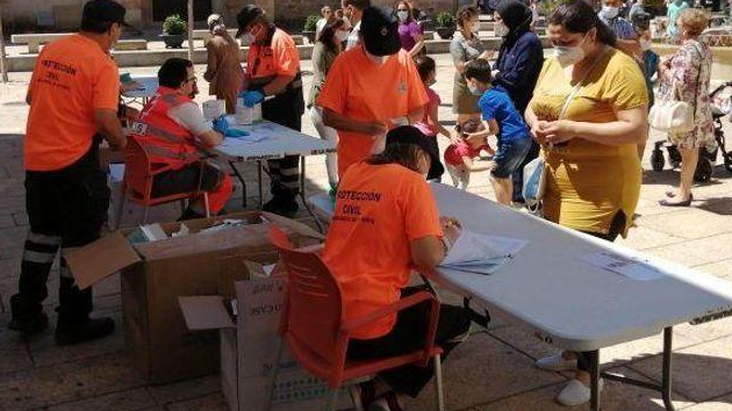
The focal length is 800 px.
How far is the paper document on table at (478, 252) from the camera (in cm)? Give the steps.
Endpoints: (440, 266), (527, 241)
Actual size ~ 35.1 cm
Size in pixels = sqrt((527 - 440)**2 + (266 - 241)**2) = 91 px
Distance from the camera = focal length * actual size / size in pixels = 800 * 35.1 / 91 = 308.6 cm
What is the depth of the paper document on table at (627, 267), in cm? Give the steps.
Endpoints: (588, 253), (661, 278)
Actual size ~ 29.5 cm
Size in pixels = sqrt((661 - 588)**2 + (278 - 253)**2) = 77 px
Distance from the camera = focal length * actual size / size in pixels = 800 * 29.5 / 77 = 306.5 cm
